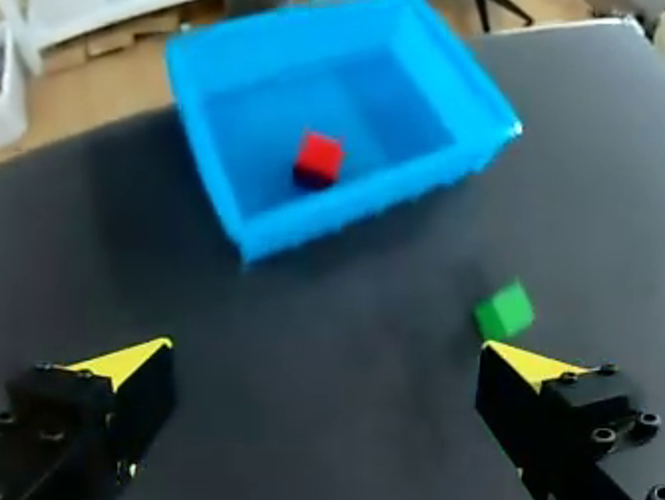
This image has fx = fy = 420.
Q: Compute the depth of point (291, 399) in camera coordinates. Reply in plain English.
A: The estimated depth of point (291, 399) from the camera is 0.267m.
Q: What's the as-the-crow-flies distance from point (221, 36) to point (291, 399)? Reply in plain English.
A: The 3D distance between point (221, 36) and point (291, 399) comes to 0.265m.
Q: quick check: point (508, 313) or point (104, 40) closer to cam? Reply in plain English.
A: Between point (508, 313) and point (104, 40), the one more in the foreground is point (508, 313).
Q: Point (229, 361) — depth? Reply in plain English.
A: In camera coordinates, point (229, 361) has a depth of 0.269m.
Q: How long would a straight line from point (229, 361) to point (104, 40) be? Reply in plain English.
A: Point (229, 361) and point (104, 40) sit about 1.379m from each other.
